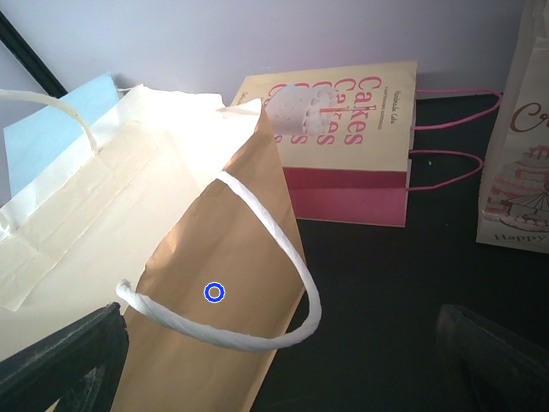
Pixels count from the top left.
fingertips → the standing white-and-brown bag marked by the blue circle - 13.0 centimeters.
